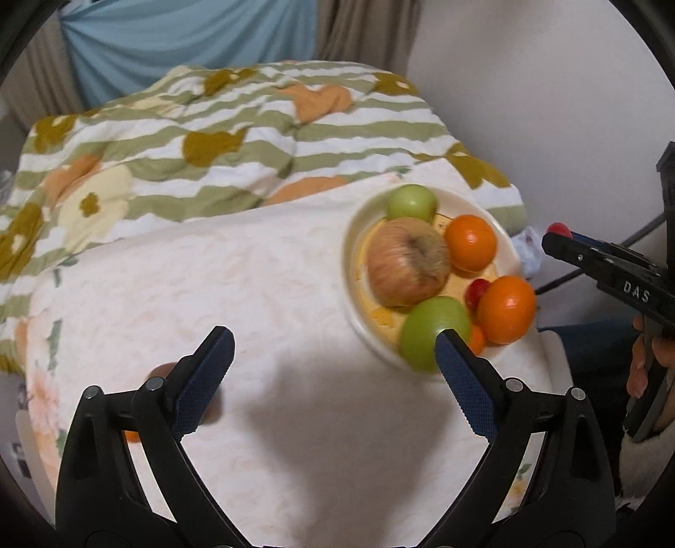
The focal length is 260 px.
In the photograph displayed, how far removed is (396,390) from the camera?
0.640ft

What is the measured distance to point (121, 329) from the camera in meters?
0.187

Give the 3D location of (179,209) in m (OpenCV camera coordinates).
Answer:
(-0.322, -0.099, 0.459)

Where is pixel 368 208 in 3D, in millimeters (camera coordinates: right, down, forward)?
(32, -48, 247)

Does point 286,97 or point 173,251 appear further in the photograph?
point 286,97

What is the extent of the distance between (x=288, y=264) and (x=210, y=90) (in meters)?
0.885

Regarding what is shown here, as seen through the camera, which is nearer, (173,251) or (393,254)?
(393,254)

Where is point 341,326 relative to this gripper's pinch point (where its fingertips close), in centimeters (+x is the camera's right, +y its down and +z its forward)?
(0.4, 2.4, 8.8)

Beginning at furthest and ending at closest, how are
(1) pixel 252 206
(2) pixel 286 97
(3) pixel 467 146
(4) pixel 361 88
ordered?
(3) pixel 467 146 → (4) pixel 361 88 → (2) pixel 286 97 → (1) pixel 252 206

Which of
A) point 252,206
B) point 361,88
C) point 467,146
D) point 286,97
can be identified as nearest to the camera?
point 252,206

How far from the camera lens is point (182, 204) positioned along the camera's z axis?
0.468 metres

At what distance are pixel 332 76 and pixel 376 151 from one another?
483 mm

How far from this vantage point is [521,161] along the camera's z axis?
0.605 m

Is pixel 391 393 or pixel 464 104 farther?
pixel 464 104

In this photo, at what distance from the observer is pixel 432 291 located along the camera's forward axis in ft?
0.593

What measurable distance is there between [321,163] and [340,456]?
21.95 inches

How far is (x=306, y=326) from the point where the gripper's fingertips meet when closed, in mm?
92

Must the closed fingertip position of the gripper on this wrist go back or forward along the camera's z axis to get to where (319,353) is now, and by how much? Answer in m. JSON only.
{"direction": "forward", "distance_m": 0.075}

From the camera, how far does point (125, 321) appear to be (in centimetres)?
19.2

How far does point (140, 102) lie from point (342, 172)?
31.30 inches

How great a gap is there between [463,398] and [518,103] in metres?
0.849

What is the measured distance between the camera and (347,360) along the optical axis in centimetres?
20.5

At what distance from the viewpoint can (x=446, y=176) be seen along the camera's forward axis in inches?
12.28

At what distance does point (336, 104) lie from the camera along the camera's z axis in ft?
2.271

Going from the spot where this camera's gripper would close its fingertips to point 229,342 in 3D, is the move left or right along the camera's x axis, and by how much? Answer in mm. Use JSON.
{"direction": "left", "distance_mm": 47}

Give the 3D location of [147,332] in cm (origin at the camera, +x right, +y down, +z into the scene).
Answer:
(-17.9, 7.1, 19.1)

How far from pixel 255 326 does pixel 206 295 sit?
0.057 meters
